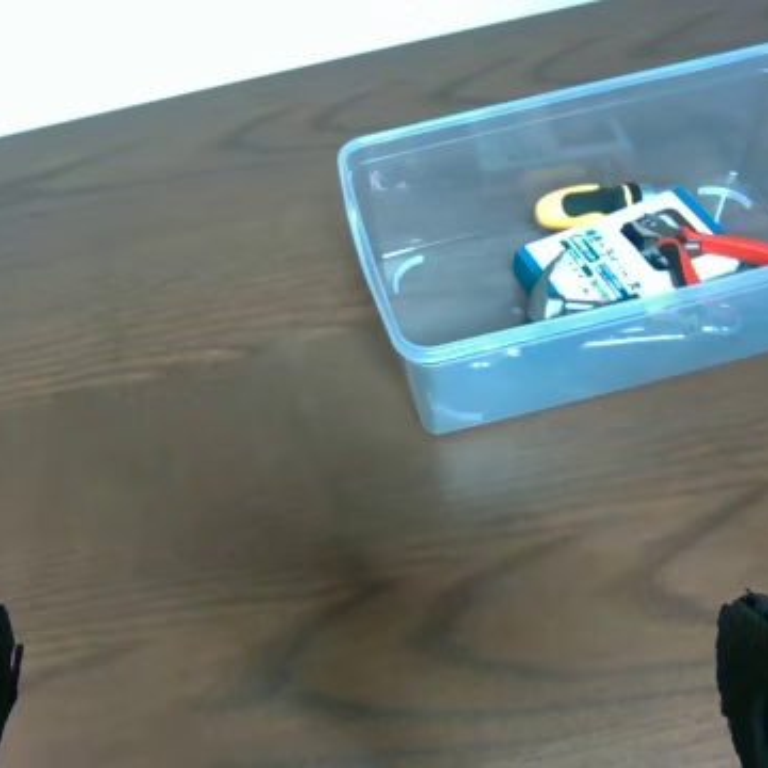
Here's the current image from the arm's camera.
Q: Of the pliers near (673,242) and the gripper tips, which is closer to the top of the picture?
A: The pliers near (673,242)
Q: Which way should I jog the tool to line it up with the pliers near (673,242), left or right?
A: Right
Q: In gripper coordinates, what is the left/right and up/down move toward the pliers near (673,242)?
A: Right 19.3 cm, down 4.3 cm
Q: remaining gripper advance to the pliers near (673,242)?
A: 37.8 cm
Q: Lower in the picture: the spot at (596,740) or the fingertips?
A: The spot at (596,740)
